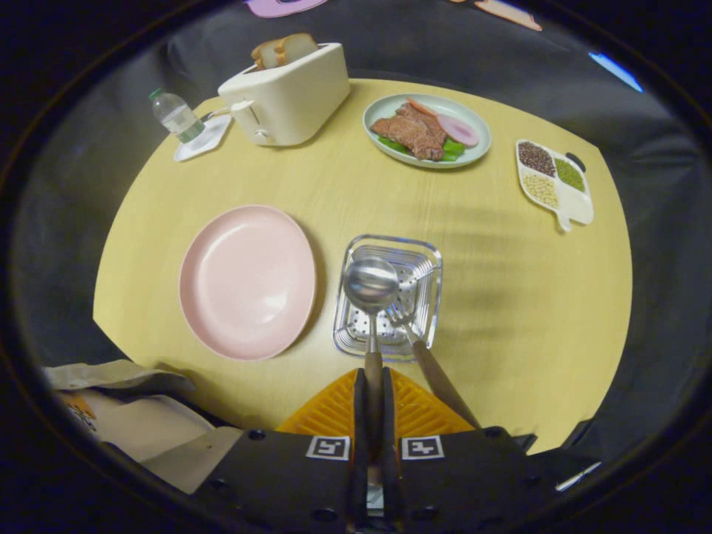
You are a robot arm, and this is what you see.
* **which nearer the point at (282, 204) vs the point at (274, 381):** the point at (274, 381)
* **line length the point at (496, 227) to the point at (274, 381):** 38.1 cm
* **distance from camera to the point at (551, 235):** 27.0 cm
